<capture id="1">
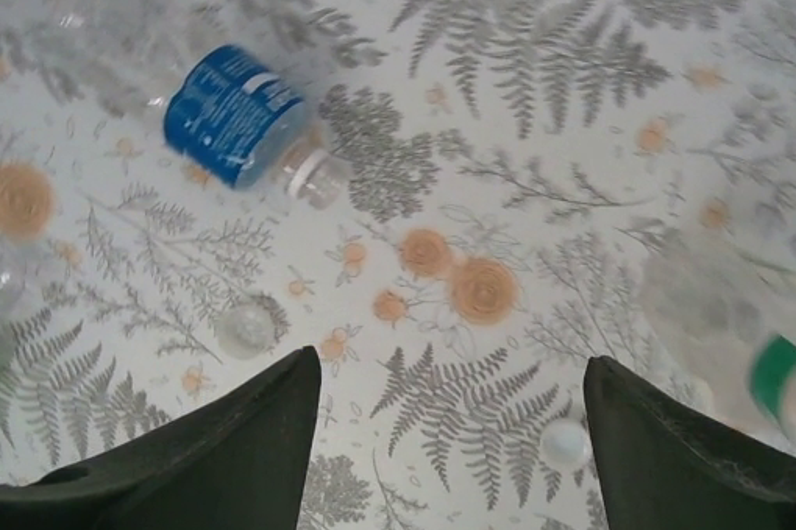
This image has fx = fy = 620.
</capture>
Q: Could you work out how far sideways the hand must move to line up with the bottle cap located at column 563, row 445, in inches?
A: right: 3
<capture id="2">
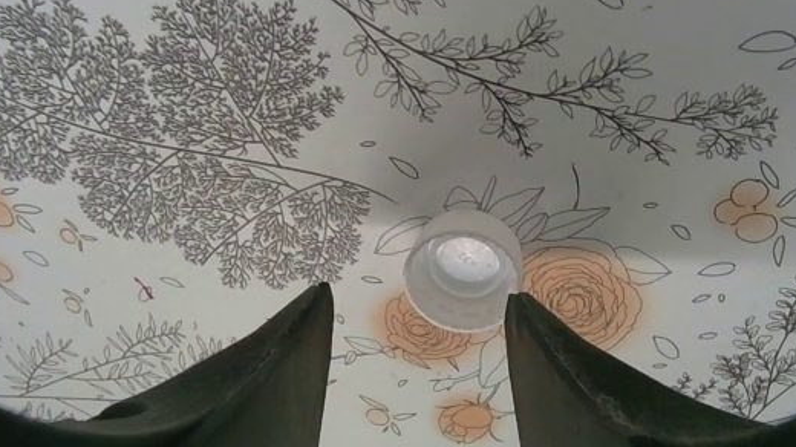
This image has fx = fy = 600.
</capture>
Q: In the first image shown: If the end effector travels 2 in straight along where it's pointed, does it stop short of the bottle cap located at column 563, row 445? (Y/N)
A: Y.
